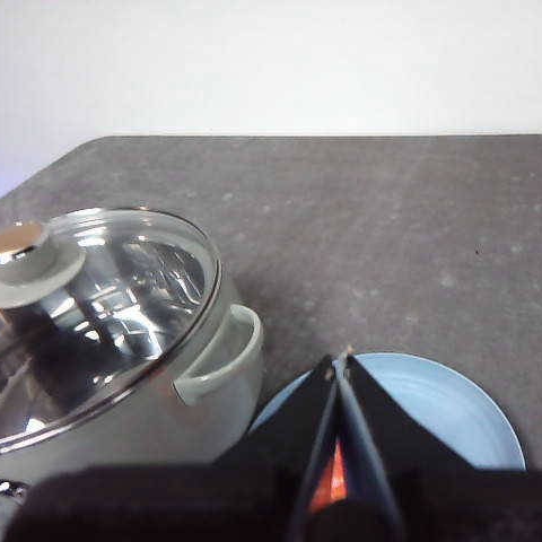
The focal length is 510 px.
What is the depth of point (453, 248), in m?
0.557
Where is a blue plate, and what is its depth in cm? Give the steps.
Location: (444, 401)
Opposite edges: (383, 352), (524, 465)
Span in the image = sqrt((524 - 383)^2 + (465 - 352)^2) = 181 px
Actual span: about 13.5 cm
Depth = focal length * actual span / span in the image = 510 * 13.5 / 181 = 38.0 cm
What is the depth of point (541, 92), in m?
0.694
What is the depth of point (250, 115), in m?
0.879
